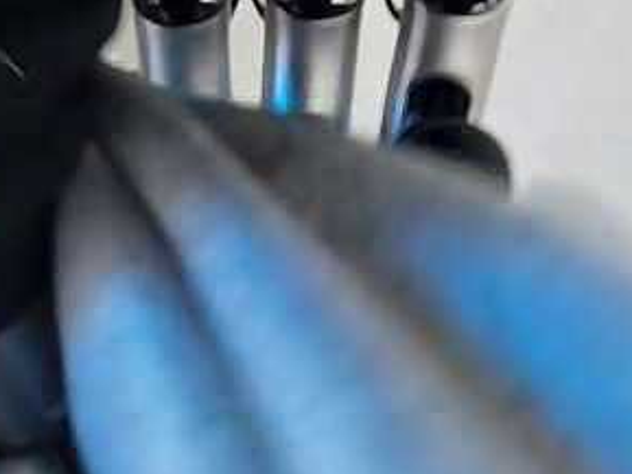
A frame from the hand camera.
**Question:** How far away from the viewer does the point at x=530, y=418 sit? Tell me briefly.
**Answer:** That's 7.8 cm.

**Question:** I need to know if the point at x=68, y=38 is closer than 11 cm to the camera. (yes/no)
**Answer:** yes

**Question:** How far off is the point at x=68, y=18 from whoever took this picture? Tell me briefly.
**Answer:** Its depth is about 6.8 cm.

